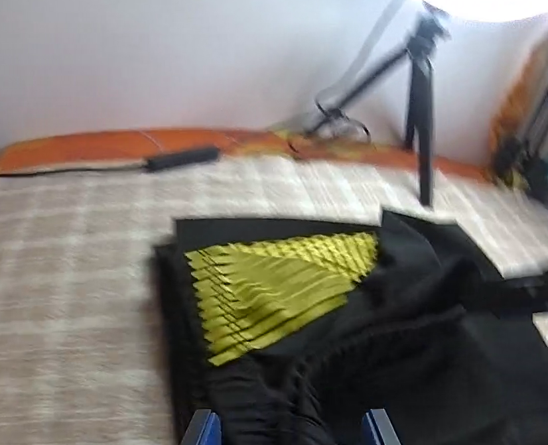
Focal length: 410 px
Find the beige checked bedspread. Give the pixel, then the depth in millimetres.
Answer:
column 32, row 306, 221 millimeters
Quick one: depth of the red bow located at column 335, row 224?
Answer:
not in this picture
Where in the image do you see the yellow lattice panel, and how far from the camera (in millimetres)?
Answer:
column 286, row 286, 229 millimeters
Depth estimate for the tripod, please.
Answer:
406 millimeters
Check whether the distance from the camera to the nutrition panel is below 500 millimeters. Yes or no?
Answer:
not in this picture
